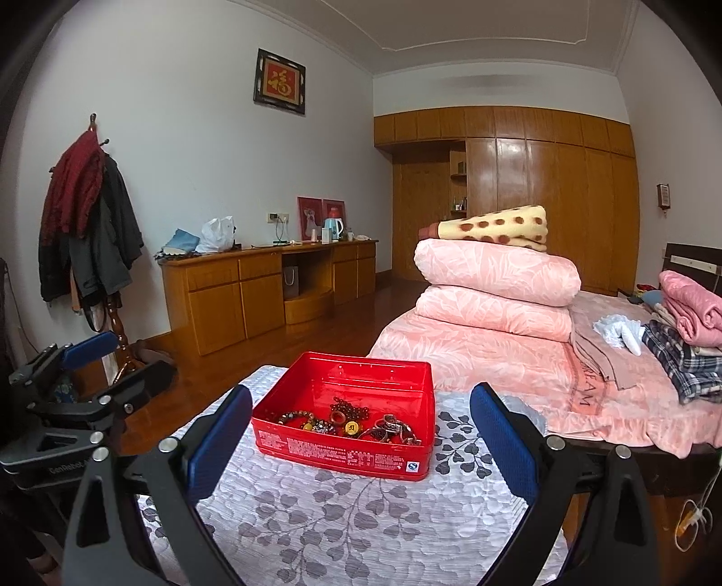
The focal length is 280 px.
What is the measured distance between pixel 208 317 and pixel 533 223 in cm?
177.3

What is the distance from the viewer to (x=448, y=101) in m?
2.869

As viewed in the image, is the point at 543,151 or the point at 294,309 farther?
the point at 543,151

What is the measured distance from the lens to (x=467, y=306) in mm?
982

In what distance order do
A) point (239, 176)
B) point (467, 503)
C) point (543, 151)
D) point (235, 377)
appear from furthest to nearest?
point (543, 151), point (239, 176), point (235, 377), point (467, 503)

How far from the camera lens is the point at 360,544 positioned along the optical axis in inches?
8.63

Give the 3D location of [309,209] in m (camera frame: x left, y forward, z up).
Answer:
(0.546, 2.778, 1.032)

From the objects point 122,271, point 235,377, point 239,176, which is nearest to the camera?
point 122,271

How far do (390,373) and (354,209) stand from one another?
3231 mm

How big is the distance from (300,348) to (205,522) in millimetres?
1637

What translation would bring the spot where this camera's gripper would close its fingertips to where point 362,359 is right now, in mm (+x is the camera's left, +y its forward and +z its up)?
(-2, 403, -64)

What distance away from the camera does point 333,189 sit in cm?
304.5

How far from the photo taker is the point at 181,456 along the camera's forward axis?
6.4 cm

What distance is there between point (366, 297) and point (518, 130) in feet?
9.415

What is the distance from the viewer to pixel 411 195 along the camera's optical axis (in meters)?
4.047

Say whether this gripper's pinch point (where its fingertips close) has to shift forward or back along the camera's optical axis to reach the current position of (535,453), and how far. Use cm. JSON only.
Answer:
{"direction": "back", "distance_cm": 6.3}

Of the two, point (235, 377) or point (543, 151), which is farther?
point (543, 151)

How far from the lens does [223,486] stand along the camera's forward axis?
278 mm

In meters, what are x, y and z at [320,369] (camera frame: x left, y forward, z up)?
(0.083, 0.553, -0.126)

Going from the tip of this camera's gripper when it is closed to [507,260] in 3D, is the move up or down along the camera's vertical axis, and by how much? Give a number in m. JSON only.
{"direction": "up", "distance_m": 0.202}

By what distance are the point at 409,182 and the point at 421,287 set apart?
1.723 metres

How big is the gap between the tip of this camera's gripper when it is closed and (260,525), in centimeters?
26.6

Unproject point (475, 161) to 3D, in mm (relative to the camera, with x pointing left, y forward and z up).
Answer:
(-1443, 2930, 1834)

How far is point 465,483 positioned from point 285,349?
64.88 inches

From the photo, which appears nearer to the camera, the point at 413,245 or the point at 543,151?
the point at 543,151

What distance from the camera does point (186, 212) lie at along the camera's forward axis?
1680 millimetres

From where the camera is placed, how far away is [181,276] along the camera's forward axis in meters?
1.398
